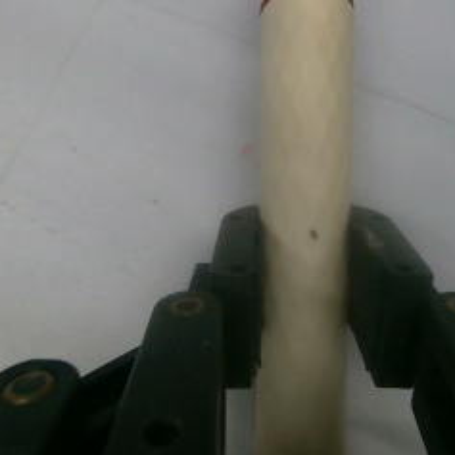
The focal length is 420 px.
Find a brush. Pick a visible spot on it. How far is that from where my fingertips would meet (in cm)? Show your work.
Where the fingertips would meet: pixel (301, 254), depth ≈ 11.2 cm
Brush: pixel (304, 144), depth ≈ 8.6 cm
Forward = object depth - fingertip depth = 8.6 - 11.2 = -2.6 cm
Right of the fingertips ≈ -0.1 cm
Down from the fingertips ≈ -2.4 cm
Distance = sqrt(forward^2 + right^2 + down^2) = sqrt((-2.6)^2 + (-0.1)^2 + (-2.4)^2) = 3.5 cm
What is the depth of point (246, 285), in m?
0.07
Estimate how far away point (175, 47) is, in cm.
12.8
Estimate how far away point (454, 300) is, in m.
0.07
